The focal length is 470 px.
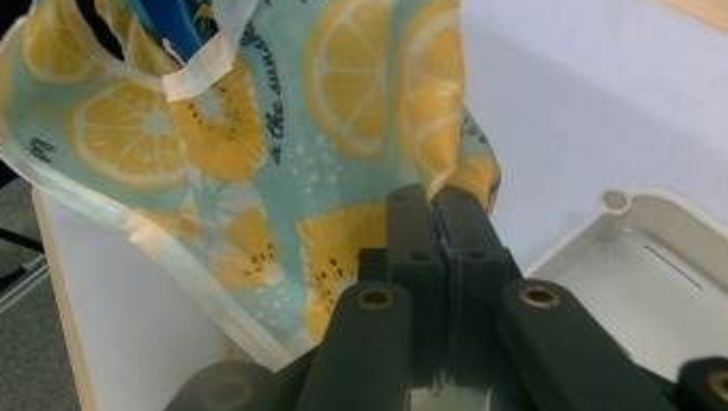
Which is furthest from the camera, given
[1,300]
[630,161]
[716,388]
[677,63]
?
[1,300]

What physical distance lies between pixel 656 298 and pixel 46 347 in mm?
1391

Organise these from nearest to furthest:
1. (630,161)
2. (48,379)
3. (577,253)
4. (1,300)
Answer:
(577,253)
(630,161)
(48,379)
(1,300)

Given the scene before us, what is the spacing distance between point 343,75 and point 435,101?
0.024 meters

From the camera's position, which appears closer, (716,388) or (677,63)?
(716,388)

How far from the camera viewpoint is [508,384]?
0.070 metres

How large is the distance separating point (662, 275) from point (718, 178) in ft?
0.250

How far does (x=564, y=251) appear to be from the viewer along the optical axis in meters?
0.249

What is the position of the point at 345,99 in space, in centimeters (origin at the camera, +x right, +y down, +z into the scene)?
(-0.4, -2.7, 11.8)

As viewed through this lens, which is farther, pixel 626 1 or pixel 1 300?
pixel 1 300

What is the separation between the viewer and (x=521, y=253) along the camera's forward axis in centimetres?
28.5

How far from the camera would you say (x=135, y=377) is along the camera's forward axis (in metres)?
0.323

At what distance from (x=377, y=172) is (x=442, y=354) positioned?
0.057m

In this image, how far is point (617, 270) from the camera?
10.25 inches

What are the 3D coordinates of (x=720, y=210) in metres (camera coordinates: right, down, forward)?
(0.210, 0.003, 0.262)

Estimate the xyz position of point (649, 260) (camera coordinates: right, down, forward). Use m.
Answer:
(0.164, 0.031, 0.258)

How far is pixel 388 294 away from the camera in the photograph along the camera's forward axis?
0.071 meters

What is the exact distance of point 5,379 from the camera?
1.203 meters

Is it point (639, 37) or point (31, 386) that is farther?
point (31, 386)

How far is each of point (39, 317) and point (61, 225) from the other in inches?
41.89

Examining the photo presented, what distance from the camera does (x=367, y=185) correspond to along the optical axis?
0.421 ft

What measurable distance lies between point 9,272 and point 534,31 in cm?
154.4

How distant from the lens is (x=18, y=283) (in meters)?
1.319
